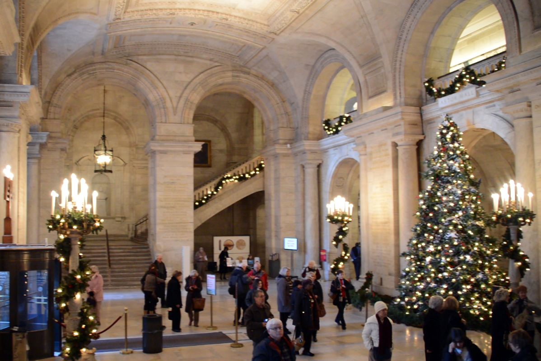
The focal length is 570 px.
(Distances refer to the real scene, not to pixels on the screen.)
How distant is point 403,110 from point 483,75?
222 cm

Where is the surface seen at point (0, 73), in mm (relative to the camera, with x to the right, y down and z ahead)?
(-5376, -2124, 11258)

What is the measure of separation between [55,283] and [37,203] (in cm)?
889

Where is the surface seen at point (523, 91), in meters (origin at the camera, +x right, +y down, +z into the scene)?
(4.66, -1.64, 10.43)

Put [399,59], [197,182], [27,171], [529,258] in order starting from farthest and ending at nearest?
1. [197,182]
2. [27,171]
3. [399,59]
4. [529,258]

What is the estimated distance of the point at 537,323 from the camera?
8844mm

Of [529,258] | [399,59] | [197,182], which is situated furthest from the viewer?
[197,182]

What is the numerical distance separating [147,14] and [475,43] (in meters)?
10.3

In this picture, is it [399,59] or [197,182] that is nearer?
[399,59]

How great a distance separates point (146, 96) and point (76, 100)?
6429 mm

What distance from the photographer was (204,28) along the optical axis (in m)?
17.1

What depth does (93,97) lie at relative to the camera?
81.1ft

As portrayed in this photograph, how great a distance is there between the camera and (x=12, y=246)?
7.55 m

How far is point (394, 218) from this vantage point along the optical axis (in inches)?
570

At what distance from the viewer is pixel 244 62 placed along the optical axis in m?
19.9

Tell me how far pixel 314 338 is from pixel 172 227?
33.5 feet

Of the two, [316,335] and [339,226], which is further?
[339,226]

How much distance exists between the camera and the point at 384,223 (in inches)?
586

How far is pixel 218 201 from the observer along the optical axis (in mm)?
21641

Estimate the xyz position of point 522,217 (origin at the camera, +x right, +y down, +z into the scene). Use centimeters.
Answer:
(425, 63, 956)

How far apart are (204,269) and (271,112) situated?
6295 millimetres

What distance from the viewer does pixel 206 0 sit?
597 inches
